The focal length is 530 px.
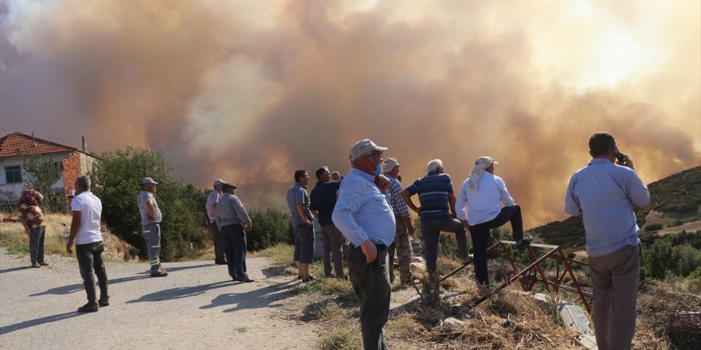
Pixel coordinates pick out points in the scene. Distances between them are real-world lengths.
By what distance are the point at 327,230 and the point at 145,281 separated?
16.8 ft

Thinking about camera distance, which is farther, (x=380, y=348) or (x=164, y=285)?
(x=164, y=285)

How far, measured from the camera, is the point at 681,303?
7.77 metres

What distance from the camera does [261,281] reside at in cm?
1094

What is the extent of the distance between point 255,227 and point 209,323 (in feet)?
139

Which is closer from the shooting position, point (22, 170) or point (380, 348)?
point (380, 348)

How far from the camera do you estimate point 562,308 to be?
636 cm

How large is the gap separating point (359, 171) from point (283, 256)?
10.4 m

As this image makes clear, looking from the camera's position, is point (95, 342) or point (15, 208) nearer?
point (95, 342)

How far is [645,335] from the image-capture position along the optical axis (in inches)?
233

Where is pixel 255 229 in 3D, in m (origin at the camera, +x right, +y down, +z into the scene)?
(-8.88, 5.09, 49.19)

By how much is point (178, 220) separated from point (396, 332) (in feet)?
153

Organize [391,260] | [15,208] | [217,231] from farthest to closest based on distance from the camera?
[15,208] → [217,231] → [391,260]

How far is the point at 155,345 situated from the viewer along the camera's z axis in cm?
639

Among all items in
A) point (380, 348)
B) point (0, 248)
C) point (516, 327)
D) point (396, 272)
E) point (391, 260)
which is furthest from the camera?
point (0, 248)

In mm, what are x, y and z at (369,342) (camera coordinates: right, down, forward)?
(164, 1470, 4621)

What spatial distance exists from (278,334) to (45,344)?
3020 millimetres

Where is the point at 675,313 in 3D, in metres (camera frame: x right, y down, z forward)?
(4.43, 1.90, 7.20)

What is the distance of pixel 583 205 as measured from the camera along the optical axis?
4910 millimetres

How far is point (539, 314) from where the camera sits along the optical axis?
6004 millimetres

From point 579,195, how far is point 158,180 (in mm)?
50553

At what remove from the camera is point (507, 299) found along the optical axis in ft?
21.4

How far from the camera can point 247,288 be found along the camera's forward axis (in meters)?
10.1
